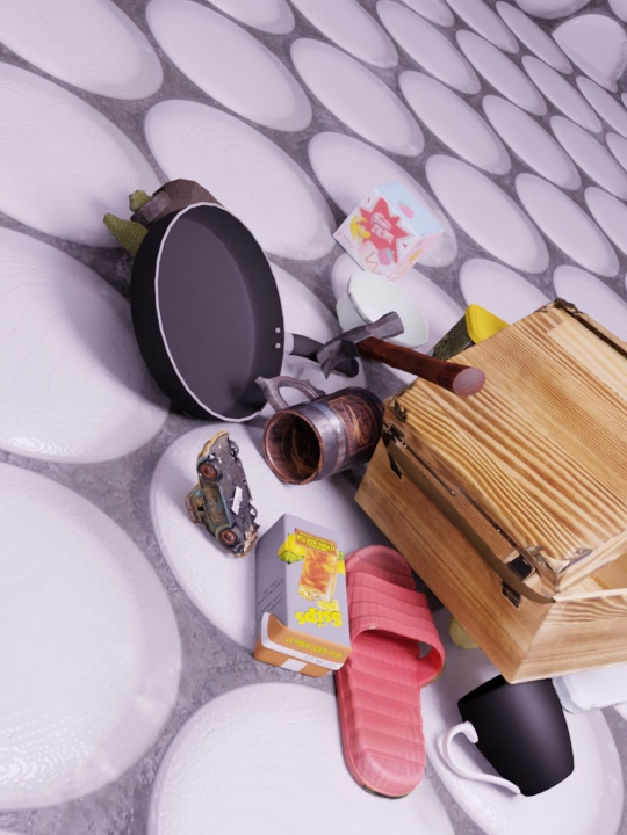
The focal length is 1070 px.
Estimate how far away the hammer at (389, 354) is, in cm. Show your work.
Edge pixels: (313, 354), (485, 382)
Physical size across the view ≈ 16.9 cm
Apparent size = √((485 − 313)² + (382 − 354)²) = 174 px
Distance from the camera = focal length × physical size ÷ apparent size = 1070 × 16.9 ÷ 174 = 103.9 cm
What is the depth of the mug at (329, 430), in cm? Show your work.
Edge pixels: (263, 430), (381, 430)
Physical size across the view ≈ 11.6 cm
Apparent size = 381 − 263 = 118 px
Distance from the camera = focal length × physical size ÷ apparent size = 1070 × 11.6 ÷ 118 = 105.2 cm
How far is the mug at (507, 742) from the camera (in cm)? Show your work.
Edge pixels: (451, 729), (568, 729)
Physical size across the view ≈ 10.4 cm
Apparent size = 568 − 451 = 117 px
Distance from the camera = focal length × physical size ÷ apparent size = 1070 × 10.4 ÷ 117 = 95.1 cm
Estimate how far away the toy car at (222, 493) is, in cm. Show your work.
Edge pixels: (210, 438), (244, 556)
Physical size across the view ≈ 10.5 cm
Apparent size = √((244 − 210)² + (556 − 438)²) = 123 px
Distance from the camera = focal length × physical size ÷ apparent size = 1070 × 10.5 ÷ 123 = 91.3 cm
